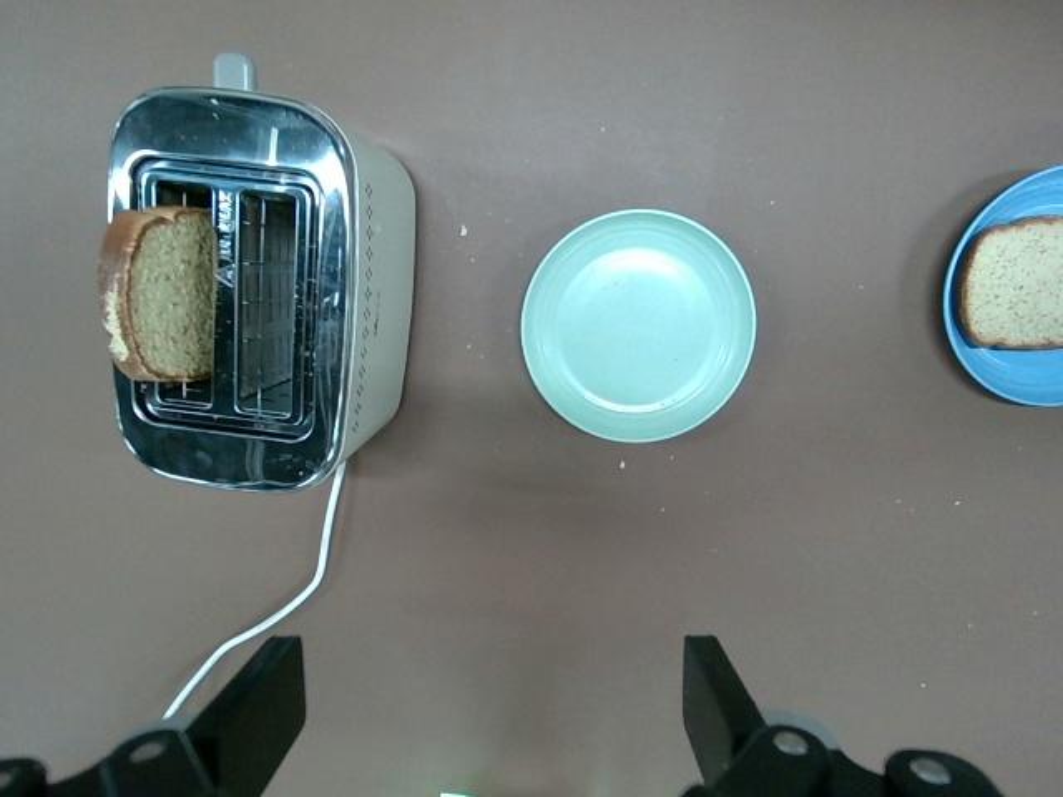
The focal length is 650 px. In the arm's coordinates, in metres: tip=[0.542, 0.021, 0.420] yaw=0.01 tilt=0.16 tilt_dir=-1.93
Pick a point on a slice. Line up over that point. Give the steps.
Slice: pixel (160, 249)
Going straight down, the gripper lands at: (552, 363)
Gap right in the image ≈ -0.220 m
Gap up in the image ≈ 0.102 m
Image right, in the arm's axes = (cos(yaw), sin(yaw)) = (cos(0.01), sin(0.01)) = (1.000, 0.010)
Image up, in the arm's axes = (-sin(yaw), cos(yaw)) = (-0.010, 1.000)
Move = gap right × image right + gap up × image up = -0.220 × (1.000, 0.010) + 0.102 × (-0.010, 1.000) = (-0.221, 0.100) m
Target = tip + move = (0.542, 0.021) + (-0.221, 0.100) = (0.321, 0.121) m
Distance to move = √((-0.221)² + 0.100²) = 0.243 m
Lined up before moving (within 0.02 m)? 0.243 ≥ 0.02, so no
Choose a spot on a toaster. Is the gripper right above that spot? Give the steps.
Toaster: pixel (308, 203)
Going straight down, the gripper lands at: (552, 363)
Gap right in the image ≈ -0.139 m
Gap up in the image ≈ 0.127 m
Image right, in the arm's axes = (cos(yaw), sin(yaw)) = (cos(0.01), sin(0.01)) = (1.000, 0.010)
Image up, in the arm's axes = (-sin(yaw), cos(yaw)) = (-0.010, 1.000)
Move = gap right × image right + gap up × image up = -0.139 × (1.000, 0.010) + 0.127 × (-0.010, 1.000) = (-0.140, 0.126) m
Target = tip + move = (0.542, 0.021) + (-0.140, 0.126) = (0.402, 0.147) m
Distance to move = √((-0.140)² + 0.126²) = 0.188 m
Lined up (within 0.02 m)? 0.188 ≥ 0.02, so no
